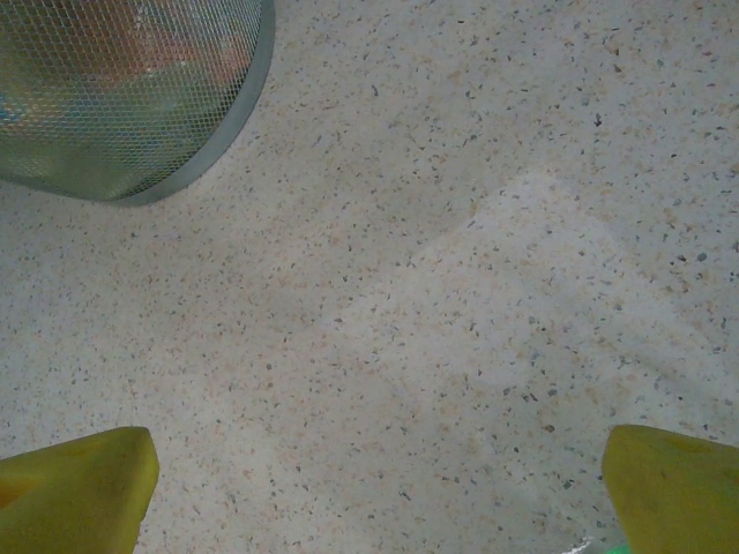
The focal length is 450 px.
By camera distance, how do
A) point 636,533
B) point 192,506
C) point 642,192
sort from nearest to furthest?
point 636,533 → point 642,192 → point 192,506

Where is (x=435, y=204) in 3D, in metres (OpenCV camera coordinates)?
(0.033, -0.040, 0.234)

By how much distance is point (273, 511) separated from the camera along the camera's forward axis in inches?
9.55

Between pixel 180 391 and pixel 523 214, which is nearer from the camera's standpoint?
pixel 523 214

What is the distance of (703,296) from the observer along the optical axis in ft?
0.611

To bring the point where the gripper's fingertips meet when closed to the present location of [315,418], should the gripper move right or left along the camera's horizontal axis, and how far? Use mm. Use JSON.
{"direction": "left", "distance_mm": 31}

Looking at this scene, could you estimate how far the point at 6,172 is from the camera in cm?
24.4

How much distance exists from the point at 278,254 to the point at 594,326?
170 millimetres

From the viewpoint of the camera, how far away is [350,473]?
0.755 ft

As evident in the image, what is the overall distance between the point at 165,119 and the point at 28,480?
22.1 cm

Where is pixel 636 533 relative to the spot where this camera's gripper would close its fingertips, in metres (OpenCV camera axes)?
(0.048, 0.012, -0.010)

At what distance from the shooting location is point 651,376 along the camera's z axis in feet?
0.620

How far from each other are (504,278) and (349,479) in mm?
128

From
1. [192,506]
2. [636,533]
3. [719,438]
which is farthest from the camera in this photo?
[192,506]

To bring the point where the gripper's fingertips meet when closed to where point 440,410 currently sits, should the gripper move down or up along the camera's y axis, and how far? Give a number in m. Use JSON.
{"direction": "down", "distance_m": 0.028}

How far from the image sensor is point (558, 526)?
0.634 ft

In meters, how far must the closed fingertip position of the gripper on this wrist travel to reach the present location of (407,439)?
0.137

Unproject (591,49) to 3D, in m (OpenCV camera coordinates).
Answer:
(0.107, -0.113, 0.217)

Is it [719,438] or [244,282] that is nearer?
[719,438]

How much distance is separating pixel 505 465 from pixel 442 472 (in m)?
0.029

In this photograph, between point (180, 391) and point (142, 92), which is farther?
point (180, 391)

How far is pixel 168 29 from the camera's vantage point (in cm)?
21.6

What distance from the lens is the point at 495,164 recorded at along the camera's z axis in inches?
8.90

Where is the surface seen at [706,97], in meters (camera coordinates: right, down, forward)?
(0.147, -0.081, 0.197)

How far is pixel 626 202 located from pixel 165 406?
0.279 meters

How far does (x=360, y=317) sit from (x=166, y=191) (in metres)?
0.161

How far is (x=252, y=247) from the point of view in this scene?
0.894 feet
